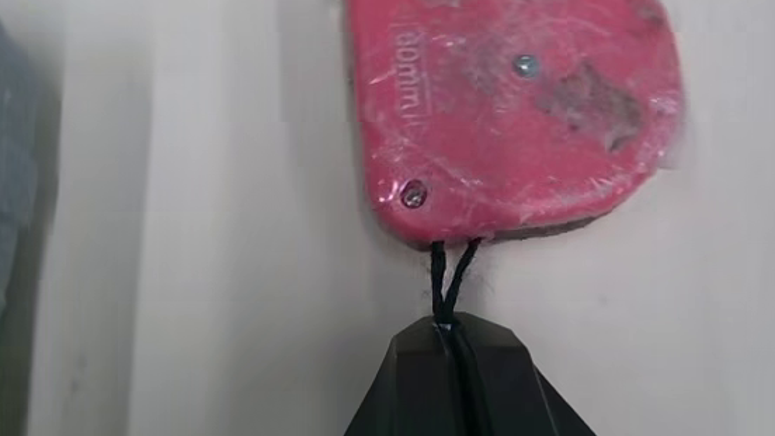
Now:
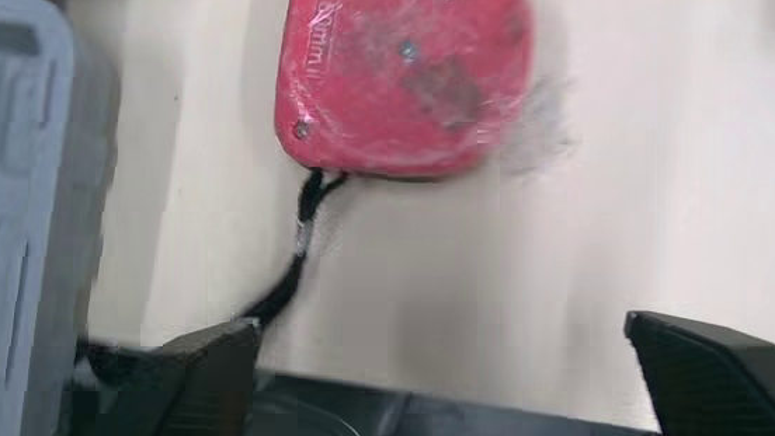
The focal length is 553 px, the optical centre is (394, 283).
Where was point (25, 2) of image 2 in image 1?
out of view
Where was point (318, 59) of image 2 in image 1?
moved
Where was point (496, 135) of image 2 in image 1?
moved
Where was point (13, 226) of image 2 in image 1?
out of view
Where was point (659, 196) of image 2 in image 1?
out of view
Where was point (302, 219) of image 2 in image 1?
moved
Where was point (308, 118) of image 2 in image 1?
moved
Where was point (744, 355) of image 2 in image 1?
on the gripper
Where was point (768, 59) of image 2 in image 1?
out of view
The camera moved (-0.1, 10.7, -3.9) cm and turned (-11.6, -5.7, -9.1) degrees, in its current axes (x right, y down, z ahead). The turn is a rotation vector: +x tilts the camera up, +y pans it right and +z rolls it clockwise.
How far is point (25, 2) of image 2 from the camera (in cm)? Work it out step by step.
Match in image 1: out of view, so can't triangulate
Depth by eye ≈ 13.0 cm
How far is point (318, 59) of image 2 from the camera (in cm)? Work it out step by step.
Match in image 1: it moved, so can't triangulate
Depth by eye ≈ 13.4 cm
